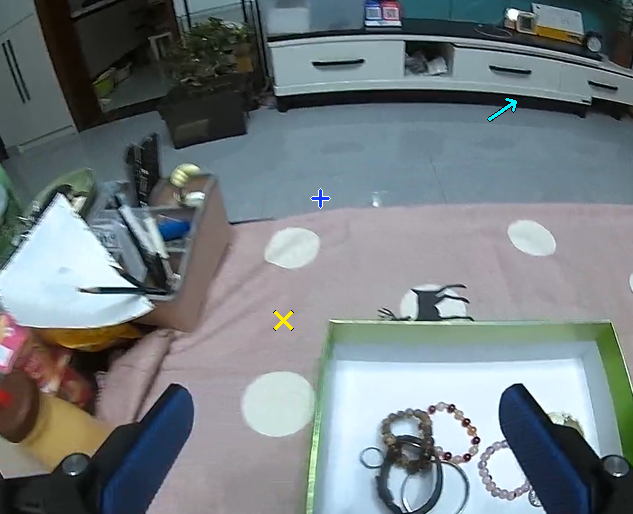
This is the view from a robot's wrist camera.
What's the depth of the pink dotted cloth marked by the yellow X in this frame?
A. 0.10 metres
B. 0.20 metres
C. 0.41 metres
C. 0.41 metres
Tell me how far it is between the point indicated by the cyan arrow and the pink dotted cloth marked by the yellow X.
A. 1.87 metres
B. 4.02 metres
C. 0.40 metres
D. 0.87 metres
A. 1.87 metres
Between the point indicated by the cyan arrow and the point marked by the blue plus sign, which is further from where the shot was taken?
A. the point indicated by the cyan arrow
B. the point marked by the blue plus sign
A. the point indicated by the cyan arrow
